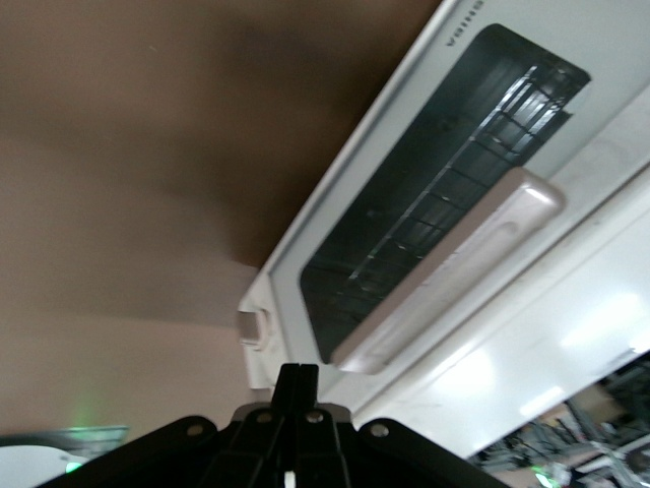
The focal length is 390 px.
dist the oven door at pixel (427, 193) to the point at (196, 188) (cm) = 18.4
the oven door at pixel (427, 193) depth (cm) = 29.8
the point at (131, 317) to the point at (67, 422) straight line (cm) = 23.4
estimated depth of the point at (211, 272) (cm) = 39.4
distance between the point at (318, 169) and the point at (211, 272) (cm) = 15.3
camera range to the point at (67, 422) (cm) = 51.1
distance from the point at (504, 379) to the point at (14, 225) (cm) = 36.3
